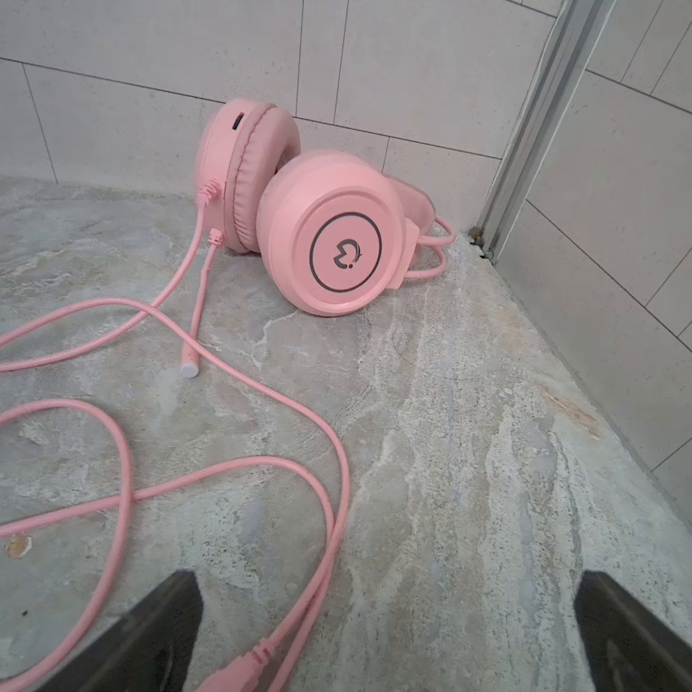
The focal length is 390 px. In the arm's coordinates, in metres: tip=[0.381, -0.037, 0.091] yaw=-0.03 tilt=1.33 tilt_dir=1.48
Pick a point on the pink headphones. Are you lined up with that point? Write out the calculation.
Pink headphones: at (329, 239)
Spot straight below the gripper: (334, 685)
Offset right in the image ≈ -0.030 m
Offset up in the image ≈ 0.198 m
Image right, in the arm's axes = (cos(yaw), sin(yaw)) = (cos(-0.03), sin(-0.03)) = (1.000, -0.030)
Image up, in the arm's axes = (-sin(yaw), cos(yaw)) = (0.030, 1.000)
Move = offset right × image right + offset up × image up = -0.030 × (1.000, -0.030) + 0.198 × (0.030, 1.000) = (-0.024, 0.199) m
Goal = tip + move = (0.381, -0.037) + (-0.024, 0.199) = (0.357, 0.162) m
Length of the move = √((-0.024)² + 0.199²) = 0.200 m
Lined up (within 0.02 m)? 0.200 ≥ 0.02, so no
